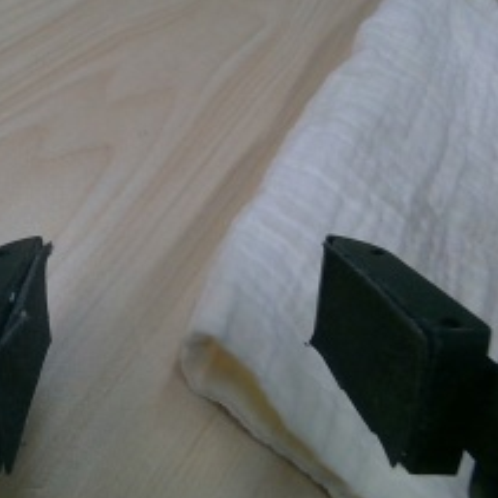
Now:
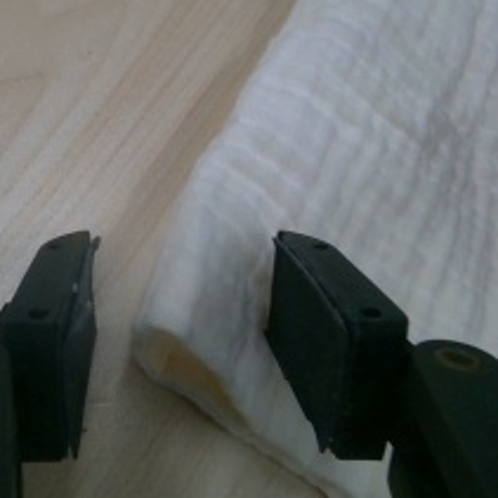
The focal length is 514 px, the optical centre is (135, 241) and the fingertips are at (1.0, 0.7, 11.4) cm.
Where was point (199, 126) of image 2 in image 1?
[231, 196]
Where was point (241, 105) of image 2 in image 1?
[268, 179]
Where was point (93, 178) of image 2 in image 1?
[148, 232]
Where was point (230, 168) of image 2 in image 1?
[260, 225]
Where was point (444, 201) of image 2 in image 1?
[424, 266]
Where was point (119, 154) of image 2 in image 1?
[169, 214]
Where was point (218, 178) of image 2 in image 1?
[250, 231]
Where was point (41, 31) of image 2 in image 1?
[108, 113]
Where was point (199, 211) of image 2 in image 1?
[235, 253]
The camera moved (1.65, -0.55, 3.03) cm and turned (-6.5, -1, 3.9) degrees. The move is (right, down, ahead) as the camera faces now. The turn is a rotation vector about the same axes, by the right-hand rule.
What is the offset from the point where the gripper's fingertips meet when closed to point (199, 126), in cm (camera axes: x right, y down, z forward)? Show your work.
In image 1: (231, 196)
Lens distortion: small
Without the rotation = (231, 196) rotated by (6.5, 1, -3.9) degrees = (237, 129)
Shift in x = 237 − 199 = 38 px
Pixels from centre = 237 − 135 = 102 px
Depth = (focal length × move right − pixels from centre × move ahead) ÷ shift = (514 × 1.65 − 102 × 3.03) ÷ 38 = (848.1 − 309.06) ÷ 38 = 539.04 ÷ 38 = 14.2 cm
Right of the camera = (x − centre x) × depth ÷ focal length = (199 − 135) × 14.2 ÷ 514 = 1.8 cm
Down from the camera = (y − centre y) × depth ÷ focal length = (126 − 241) × 14.2 ÷ 514 = -3.2 cm
Offset = (right, down, depth) − fingertips = (1.8, -3.2, 14.2) − (1.0, 0.7, 11.4) = (0.8, -3.9, 2.8) cm
Between the fingers? no
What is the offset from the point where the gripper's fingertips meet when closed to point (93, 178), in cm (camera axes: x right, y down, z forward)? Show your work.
In image 1: (148, 232)
Lens distortion: small
Without the rotation = (148, 232) rotated by (6.5, 1, -3.9) degrees = (154, 172)
Shift in x = 154 − 93 = 61 px
Pixels from centre = 154 − 135 = 19 px
Depth = (focal length × move right − pixels from centre × move ahead) ÷ shift = (514 × 1.65 − 19 × 3.03) ÷ 61 = (848.1 − 57.57) ÷ 61 = 790.53 ÷ 61 = 13.0 cm
Right of the camera = (x − centre x) × depth ÷ focal length = (93 − 135) × 13.0 ÷ 514 = -1.1 cm
Down from the camera = (y − centre y) × depth ÷ focal length = (178 − 241) × 13.0 ÷ 514 = -1.6 cm
Offset = (right, down, depth) − fingertips = (-1.1, -1.6, 13.0) − (1.0, 0.7, 11.4) = (-2.1, -2.3, 1.6) cm
Between the fingers? no
